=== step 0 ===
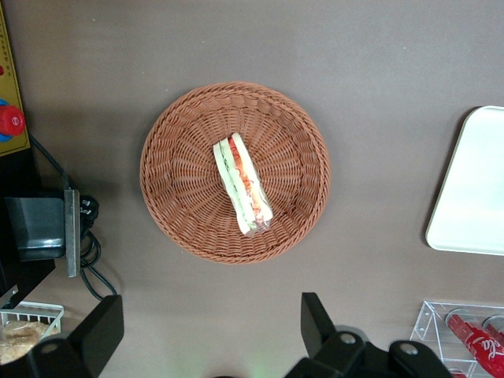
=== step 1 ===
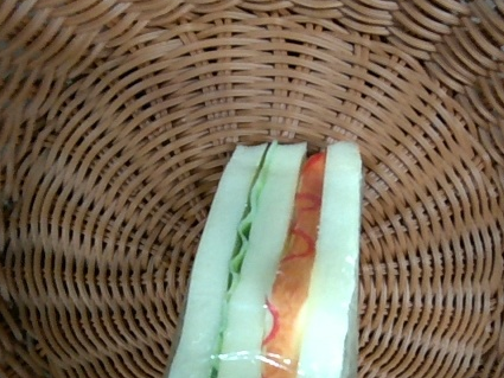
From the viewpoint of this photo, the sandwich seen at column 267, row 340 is 12.3 centimeters away.
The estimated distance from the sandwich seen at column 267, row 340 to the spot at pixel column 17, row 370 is 14.2 centimeters.
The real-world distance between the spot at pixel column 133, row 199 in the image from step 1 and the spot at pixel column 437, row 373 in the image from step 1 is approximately 15.9 centimeters.
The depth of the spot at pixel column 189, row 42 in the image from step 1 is 18.1 centimeters.
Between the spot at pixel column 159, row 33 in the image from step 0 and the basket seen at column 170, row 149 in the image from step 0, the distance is 17.2 centimeters.
